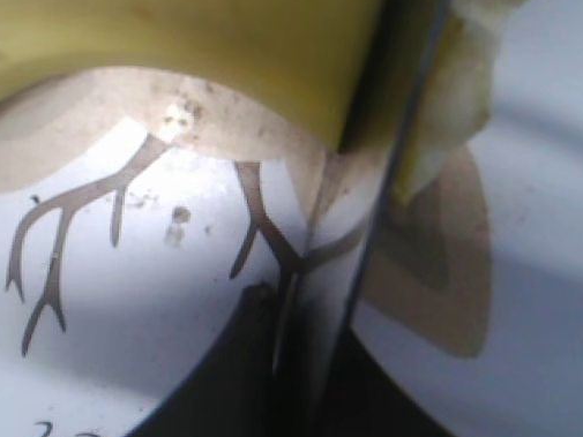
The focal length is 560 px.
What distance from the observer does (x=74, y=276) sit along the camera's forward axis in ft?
0.366

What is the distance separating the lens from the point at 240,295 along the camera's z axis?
0.115 meters

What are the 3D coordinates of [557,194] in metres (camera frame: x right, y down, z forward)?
(0.052, -0.005, 0.114)

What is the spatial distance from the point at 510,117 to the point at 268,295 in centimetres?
5.8

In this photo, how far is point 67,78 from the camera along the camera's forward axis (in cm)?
9.9

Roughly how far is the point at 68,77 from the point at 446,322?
0.088 metres

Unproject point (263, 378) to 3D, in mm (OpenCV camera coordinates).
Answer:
(-4, 23, 85)

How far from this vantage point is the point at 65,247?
0.110 metres

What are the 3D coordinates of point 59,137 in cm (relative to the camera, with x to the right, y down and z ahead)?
(-4.3, -1.5, 10.3)

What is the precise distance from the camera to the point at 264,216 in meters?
0.110

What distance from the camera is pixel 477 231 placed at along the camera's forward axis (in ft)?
0.377

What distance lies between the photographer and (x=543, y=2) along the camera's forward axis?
10.3cm

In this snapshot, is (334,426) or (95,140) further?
(95,140)

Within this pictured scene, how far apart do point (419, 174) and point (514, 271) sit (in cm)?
2.9

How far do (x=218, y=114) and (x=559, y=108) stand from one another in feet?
0.213

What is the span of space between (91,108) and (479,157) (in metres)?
0.074

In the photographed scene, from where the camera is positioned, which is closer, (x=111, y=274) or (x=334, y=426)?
(x=334, y=426)

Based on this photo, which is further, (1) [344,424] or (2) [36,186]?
(2) [36,186]

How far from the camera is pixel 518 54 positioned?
106 millimetres

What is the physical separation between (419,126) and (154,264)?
5.8 centimetres

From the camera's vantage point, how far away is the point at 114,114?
0.103m
